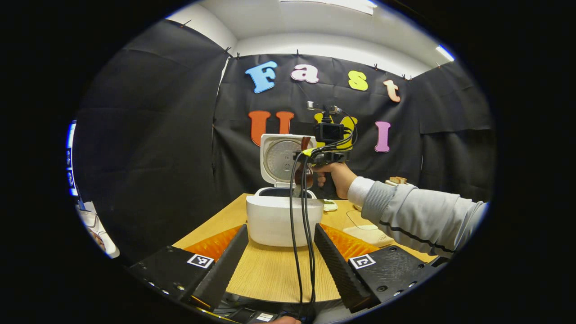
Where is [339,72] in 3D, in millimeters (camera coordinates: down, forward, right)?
(-881, 922, 438)

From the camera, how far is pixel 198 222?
82.6 cm

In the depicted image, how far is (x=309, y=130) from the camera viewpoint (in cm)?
101.7

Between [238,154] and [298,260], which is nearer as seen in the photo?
[298,260]

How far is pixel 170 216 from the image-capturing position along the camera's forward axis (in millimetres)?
602

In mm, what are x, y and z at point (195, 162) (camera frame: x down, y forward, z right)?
(-13, 829, -622)

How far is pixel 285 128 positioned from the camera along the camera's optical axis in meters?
1.013

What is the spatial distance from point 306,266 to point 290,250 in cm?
8.7

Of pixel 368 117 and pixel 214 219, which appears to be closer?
pixel 214 219

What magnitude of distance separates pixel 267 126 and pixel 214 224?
0.811m

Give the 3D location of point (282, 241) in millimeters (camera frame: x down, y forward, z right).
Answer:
(257, 367, -14)

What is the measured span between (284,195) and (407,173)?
1172 mm

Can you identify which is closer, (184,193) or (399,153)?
(184,193)

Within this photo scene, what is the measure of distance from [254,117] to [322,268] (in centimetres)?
106.5

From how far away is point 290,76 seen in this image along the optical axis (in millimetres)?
953

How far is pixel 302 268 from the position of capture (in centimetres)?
27.7

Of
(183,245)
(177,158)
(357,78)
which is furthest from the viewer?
(357,78)

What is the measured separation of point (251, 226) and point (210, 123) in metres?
0.915

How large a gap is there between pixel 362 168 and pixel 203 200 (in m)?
1.259

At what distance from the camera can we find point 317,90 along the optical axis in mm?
963

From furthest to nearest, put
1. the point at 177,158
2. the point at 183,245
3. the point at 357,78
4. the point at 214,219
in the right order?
the point at 357,78
the point at 177,158
the point at 214,219
the point at 183,245

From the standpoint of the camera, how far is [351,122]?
992 millimetres

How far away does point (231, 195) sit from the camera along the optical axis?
1.053 m
